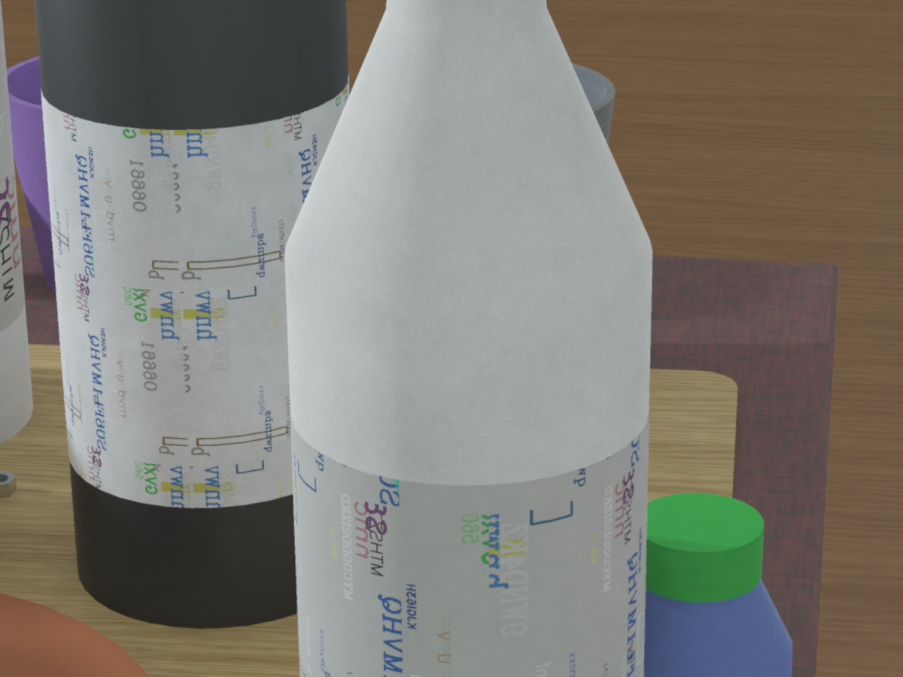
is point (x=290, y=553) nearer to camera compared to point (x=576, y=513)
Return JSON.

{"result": false}

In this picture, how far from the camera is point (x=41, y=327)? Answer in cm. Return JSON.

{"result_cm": 98.9}

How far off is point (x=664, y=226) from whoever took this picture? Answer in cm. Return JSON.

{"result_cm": 309.9}

